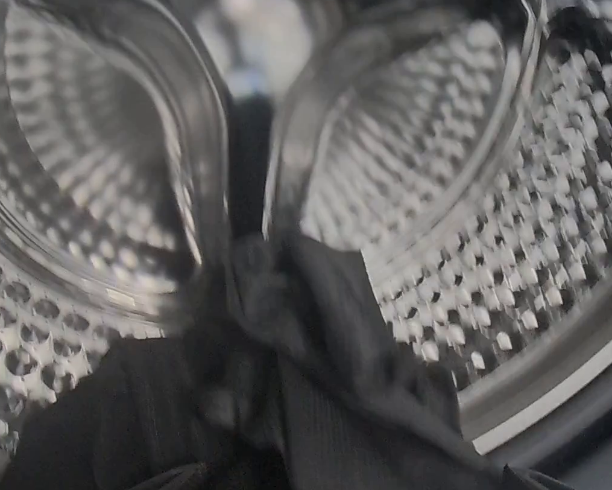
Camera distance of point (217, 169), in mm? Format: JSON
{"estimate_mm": 219}
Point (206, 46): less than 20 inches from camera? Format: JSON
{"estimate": true}
